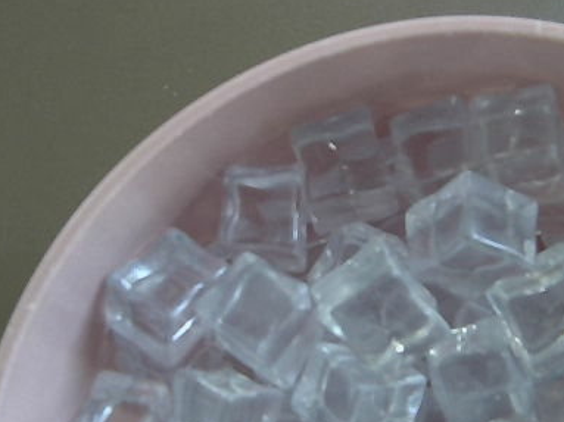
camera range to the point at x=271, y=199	6.6 in
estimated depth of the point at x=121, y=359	6.5 in
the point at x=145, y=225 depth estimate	6.1 in
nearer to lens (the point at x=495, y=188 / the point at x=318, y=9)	The point at x=495, y=188
